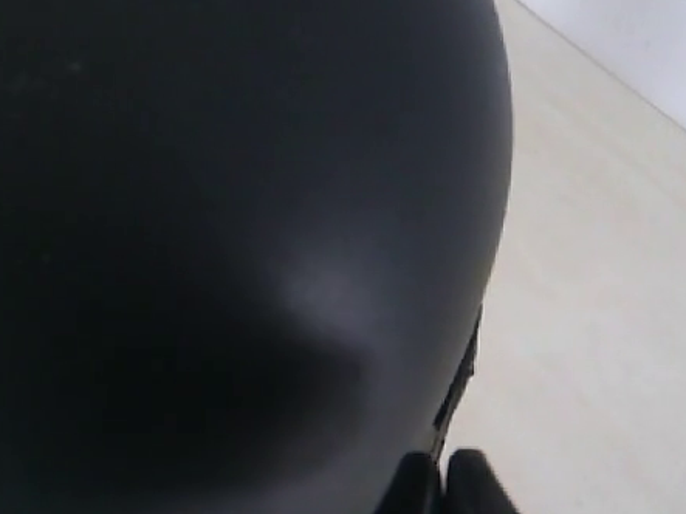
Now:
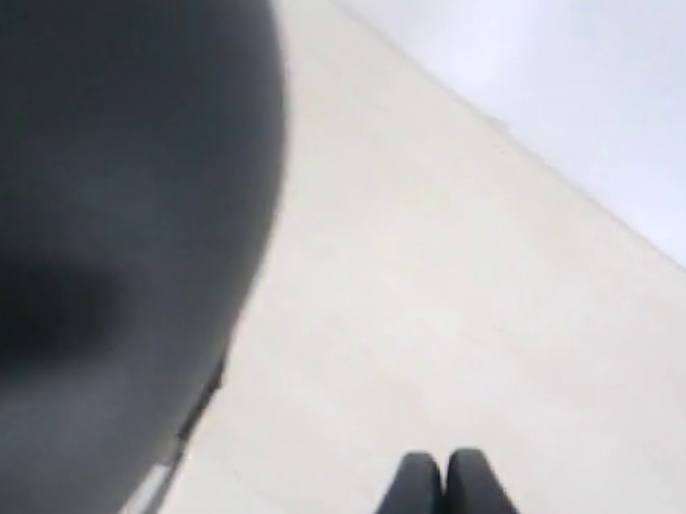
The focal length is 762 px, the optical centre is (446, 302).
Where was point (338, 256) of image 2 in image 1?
[577, 295]
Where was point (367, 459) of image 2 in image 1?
out of view
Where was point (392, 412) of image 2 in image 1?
[619, 469]
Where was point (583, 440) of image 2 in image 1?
out of view
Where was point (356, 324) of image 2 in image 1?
[589, 369]
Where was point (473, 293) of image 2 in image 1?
out of view
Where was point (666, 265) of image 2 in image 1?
out of view
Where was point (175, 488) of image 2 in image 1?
hidden
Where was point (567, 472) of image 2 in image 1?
out of view
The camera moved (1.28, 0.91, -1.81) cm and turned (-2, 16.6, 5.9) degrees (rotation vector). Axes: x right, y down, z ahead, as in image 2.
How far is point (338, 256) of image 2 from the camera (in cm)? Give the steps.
Match in image 1: (577, 295)
Lens distortion: small
With the camera's turn undone = (577, 295) rotated by (2, -16.6, -5.9) degrees = (352, 266)
Parallax in x = 352 - 338 = 14 px
Pixels from centre = 352 - 446 = -94 px
Depth = (focal length × move right - pixels from centre × move ahead) / parallax = (762 × 1.28 - (-94) × (-1.81)) / 14 = (975.36 - 170.14) / 14 = 805.22 / 14 = 57.5 cm
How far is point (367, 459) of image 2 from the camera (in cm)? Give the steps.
Match in image 1: out of view, so can't triangulate
Depth by eye ≈ 51.1 cm
